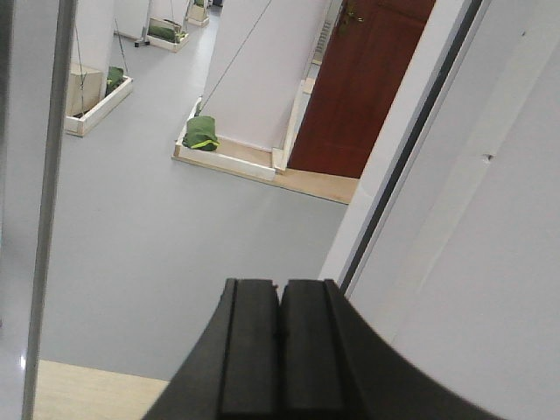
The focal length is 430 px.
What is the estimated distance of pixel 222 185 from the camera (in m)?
2.492

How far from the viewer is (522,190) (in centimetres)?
31.6

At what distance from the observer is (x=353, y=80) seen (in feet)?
8.996

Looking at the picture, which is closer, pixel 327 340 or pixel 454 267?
pixel 327 340

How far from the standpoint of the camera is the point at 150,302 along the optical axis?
1.530m

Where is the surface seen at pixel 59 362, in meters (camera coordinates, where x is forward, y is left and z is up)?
(1.222, 0.598, -0.464)

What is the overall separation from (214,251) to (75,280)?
0.583m

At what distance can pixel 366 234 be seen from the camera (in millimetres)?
356

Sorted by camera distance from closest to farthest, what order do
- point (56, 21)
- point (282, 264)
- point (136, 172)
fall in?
point (56, 21) → point (282, 264) → point (136, 172)

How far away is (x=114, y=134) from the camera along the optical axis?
2.655m

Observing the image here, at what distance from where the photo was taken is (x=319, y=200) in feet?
8.775

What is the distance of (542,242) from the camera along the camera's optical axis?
0.324m

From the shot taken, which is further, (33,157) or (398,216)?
(33,157)

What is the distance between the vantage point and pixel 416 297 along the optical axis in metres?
0.370

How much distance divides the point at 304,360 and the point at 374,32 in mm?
2807

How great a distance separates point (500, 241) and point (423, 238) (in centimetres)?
5.9

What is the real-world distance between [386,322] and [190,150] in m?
2.343

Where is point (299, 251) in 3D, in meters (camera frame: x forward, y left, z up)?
(2.120, -0.122, -0.270)

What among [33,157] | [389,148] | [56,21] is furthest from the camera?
[33,157]

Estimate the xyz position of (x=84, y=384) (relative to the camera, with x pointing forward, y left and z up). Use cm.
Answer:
(117.2, 50.8, -50.4)

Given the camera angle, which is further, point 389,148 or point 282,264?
point 282,264

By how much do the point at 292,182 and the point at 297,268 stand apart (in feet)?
2.969

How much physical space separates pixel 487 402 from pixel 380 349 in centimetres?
42.7
